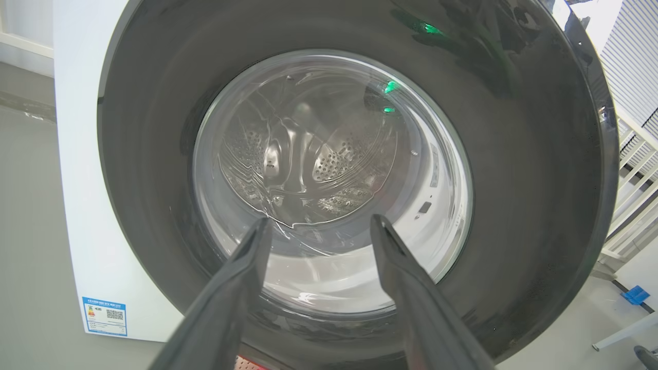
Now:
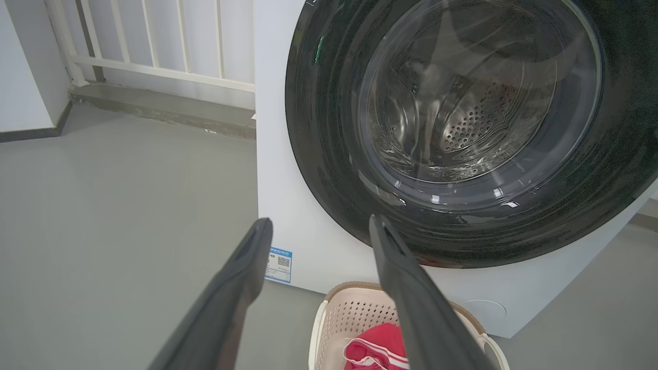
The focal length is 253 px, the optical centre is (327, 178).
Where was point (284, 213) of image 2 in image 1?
[110, 263]
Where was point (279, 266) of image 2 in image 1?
[109, 319]
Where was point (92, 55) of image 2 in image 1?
out of view
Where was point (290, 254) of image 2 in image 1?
[122, 306]
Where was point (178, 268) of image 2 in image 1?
out of view
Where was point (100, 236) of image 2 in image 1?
out of view
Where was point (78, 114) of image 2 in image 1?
out of view
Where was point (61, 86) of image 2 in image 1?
out of view
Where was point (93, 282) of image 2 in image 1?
out of view
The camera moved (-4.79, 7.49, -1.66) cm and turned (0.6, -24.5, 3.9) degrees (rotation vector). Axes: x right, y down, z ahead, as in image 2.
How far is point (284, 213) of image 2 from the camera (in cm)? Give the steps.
Match in image 1: (110, 263)
Lens distortion: too large to triangulate
Estimated depth ≈ 44.9 cm
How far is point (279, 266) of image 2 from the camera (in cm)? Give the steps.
Match in image 1: (109, 319)
Lens distortion: too large to triangulate
Estimated depth ≈ 53.0 cm
